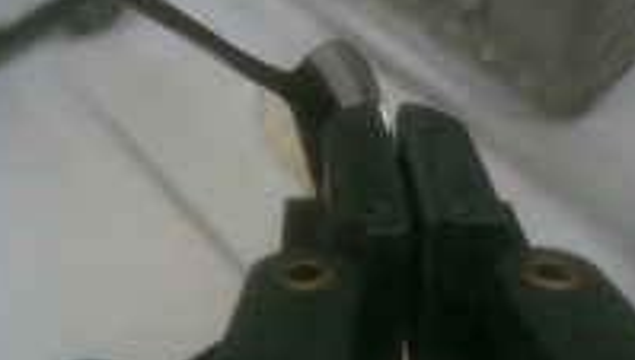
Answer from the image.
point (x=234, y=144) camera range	0.267 m
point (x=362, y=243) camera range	0.076 m
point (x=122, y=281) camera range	0.252 m
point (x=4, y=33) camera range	0.321 m
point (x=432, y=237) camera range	0.077 m
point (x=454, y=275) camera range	0.078 m
